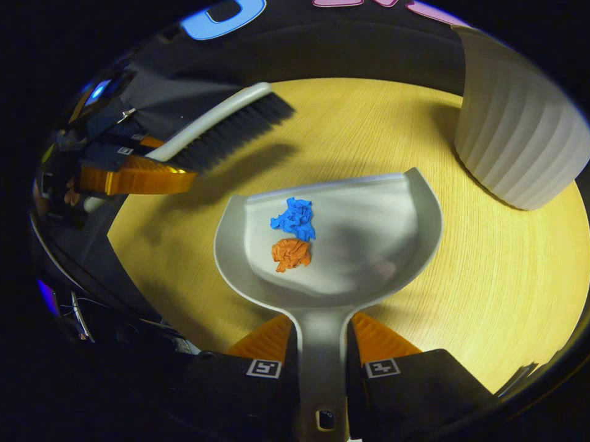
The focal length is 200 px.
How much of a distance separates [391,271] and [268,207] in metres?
0.135

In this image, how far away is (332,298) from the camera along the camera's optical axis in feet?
0.459

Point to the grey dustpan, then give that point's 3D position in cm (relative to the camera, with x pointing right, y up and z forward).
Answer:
(370, 245), at (6.2, -2.3, 15.3)

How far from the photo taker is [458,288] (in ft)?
0.370

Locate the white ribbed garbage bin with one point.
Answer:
(517, 147)

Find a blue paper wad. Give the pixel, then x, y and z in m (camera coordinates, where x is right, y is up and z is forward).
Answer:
(295, 219), at (0.000, 0.002, 0.182)

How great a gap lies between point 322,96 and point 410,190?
0.320 m

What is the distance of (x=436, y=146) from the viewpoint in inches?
7.58

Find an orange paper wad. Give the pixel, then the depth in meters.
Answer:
(291, 253), 0.171 meters

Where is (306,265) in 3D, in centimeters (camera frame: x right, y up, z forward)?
(0.9, -4.3, 16.4)

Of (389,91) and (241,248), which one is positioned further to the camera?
(389,91)

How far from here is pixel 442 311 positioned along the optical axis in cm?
10.9

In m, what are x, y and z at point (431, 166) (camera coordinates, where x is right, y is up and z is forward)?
(0.156, 0.075, 0.180)

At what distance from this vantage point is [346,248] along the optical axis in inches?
6.26

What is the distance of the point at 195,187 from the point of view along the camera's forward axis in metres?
0.294

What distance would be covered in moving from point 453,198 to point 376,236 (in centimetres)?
10.3

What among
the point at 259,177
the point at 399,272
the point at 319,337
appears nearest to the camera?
the point at 319,337

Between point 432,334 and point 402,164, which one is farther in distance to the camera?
point 402,164

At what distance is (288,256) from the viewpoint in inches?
6.71

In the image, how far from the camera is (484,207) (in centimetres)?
13.5

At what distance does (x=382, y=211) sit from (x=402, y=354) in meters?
0.130
